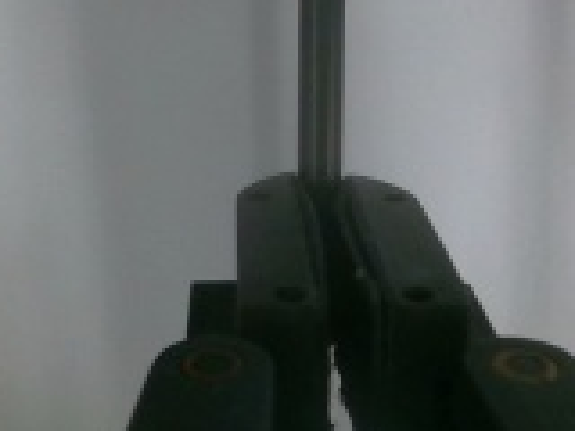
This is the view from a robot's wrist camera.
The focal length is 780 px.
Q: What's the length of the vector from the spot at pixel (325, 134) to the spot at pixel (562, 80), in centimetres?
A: 7 centimetres
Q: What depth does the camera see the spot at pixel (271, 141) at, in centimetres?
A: 17 centimetres
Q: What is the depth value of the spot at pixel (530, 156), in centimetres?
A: 16 centimetres
